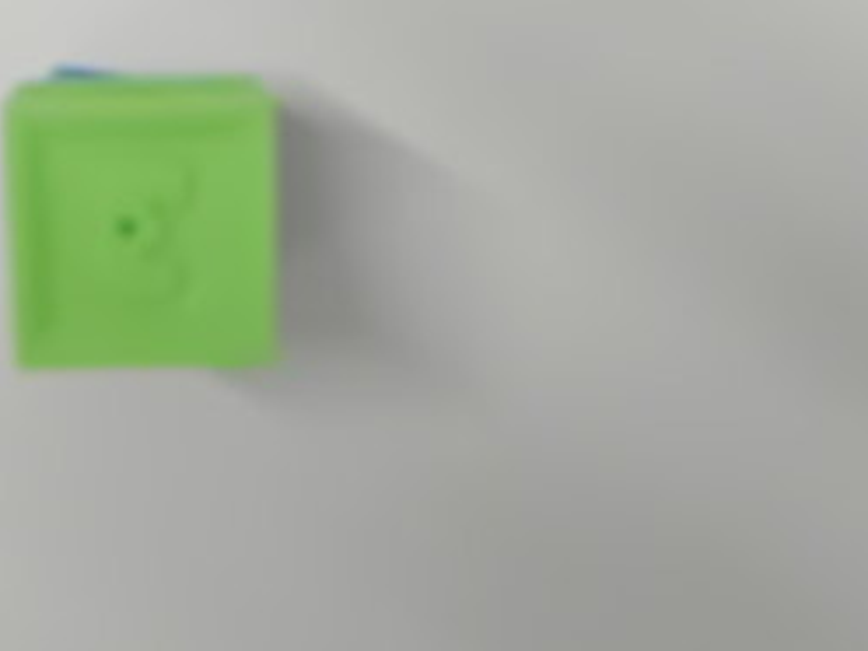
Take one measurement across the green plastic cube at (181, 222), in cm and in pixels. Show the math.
Real size ~ 5.4 cm
Edge pixels: (12, 222), (274, 222)
Size in pixels = 274 - 12 = 262 px
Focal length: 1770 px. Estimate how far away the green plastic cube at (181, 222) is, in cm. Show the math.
Distance from the camera = focal length * real size / size in pixels = 1770 * 5.4 / 262 = 36.5 cm
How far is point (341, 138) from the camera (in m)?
0.457
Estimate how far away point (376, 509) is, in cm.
48.4
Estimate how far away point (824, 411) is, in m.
0.477
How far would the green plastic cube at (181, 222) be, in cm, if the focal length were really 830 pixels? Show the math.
Distance from the camera = focal length * real size / size in pixels = 830 * 5.4 / 262 = 17.1 cm
